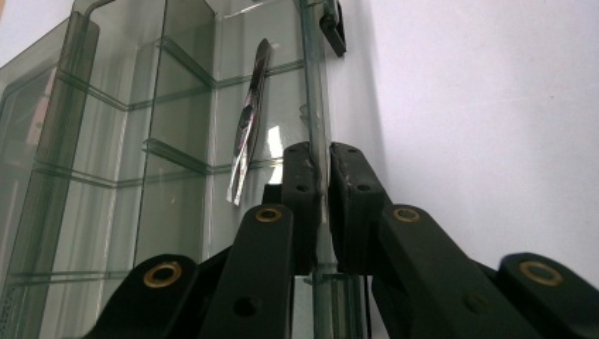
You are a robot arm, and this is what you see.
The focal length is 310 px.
- Quick one: depth of the spot at 437,215? Reply in plain English.
- The camera is 11.3 cm from the spot at 437,215.
- What's the depth of the spot at 69,322 in this frame? Reply in plain English.
- Approximately 13.8 cm.
- Please verify whether the lens is less than 27 cm from the spot at 164,192. Yes or no?
- Yes.
- Tell me the distance between the spot at 105,284 and the spot at 312,21. Reply in plain English.
- ~15.9 cm
- What is the depth value of the spot at 312,21? Reply in plain English.
- It's about 10.3 cm away.
- In this picture, how far from the camera is the spot at 105,284? Reply in plain English.
- 15.6 cm, roughly.
- Depth estimate for the spot at 293,23, please. Reply in plain English.
- I'd say 16.0 cm.
- From where this photo was taken, how far away is the spot at 269,67? Reply in plain English.
- About 15.7 cm.
